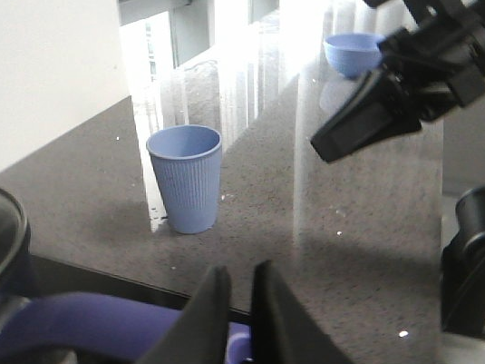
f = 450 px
Operator: With respect to the gripper, is the pale blue ribbed cup seen at (186,192) located on the left or on the right?
Robot: left
Operator: For this image, determine the depth of the pale blue ribbed cup seen at (186,192). I need it in m.
Robot: 0.483
